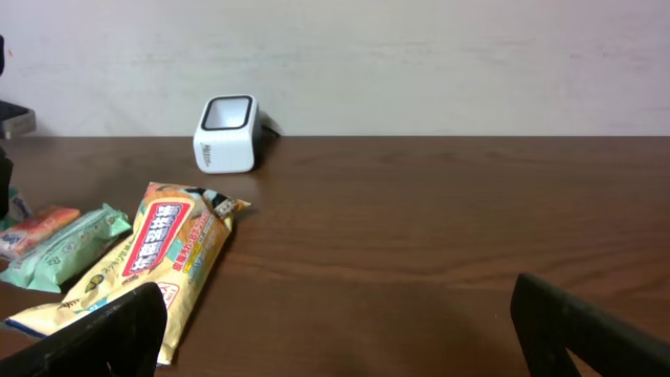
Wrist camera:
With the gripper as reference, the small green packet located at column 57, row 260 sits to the left.
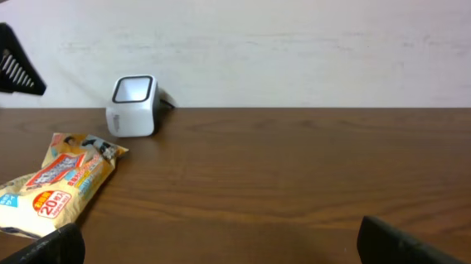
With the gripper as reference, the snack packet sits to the left.
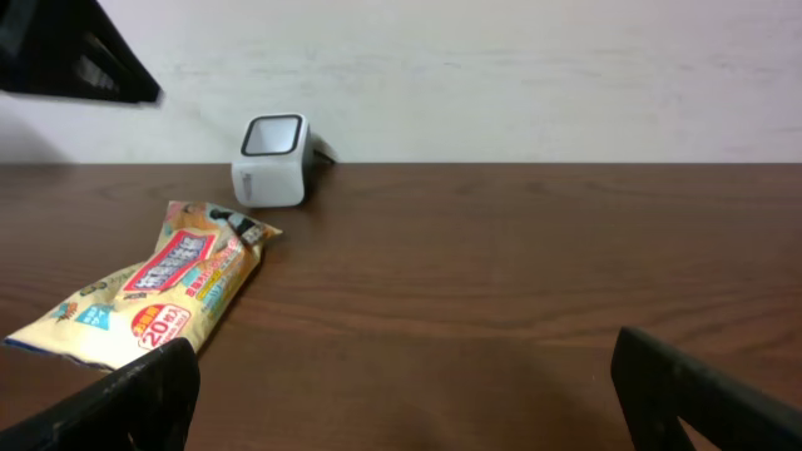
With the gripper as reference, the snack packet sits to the left.
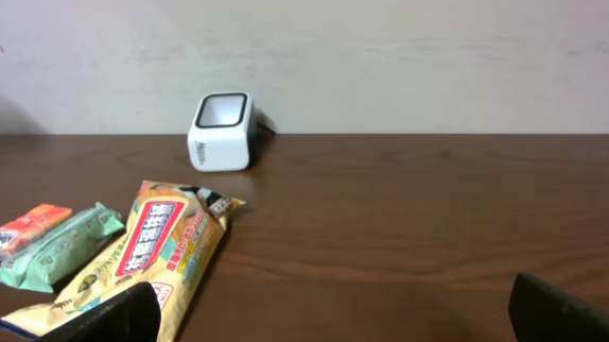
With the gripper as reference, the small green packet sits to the left.
